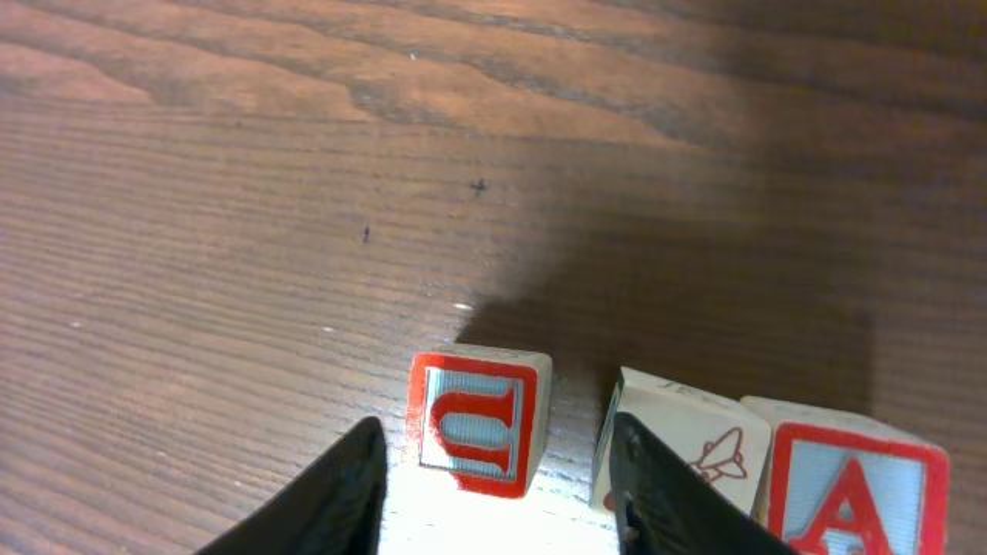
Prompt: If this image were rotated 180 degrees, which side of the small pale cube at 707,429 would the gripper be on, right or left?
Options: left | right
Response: right

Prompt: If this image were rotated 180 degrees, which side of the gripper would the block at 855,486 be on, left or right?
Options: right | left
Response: left

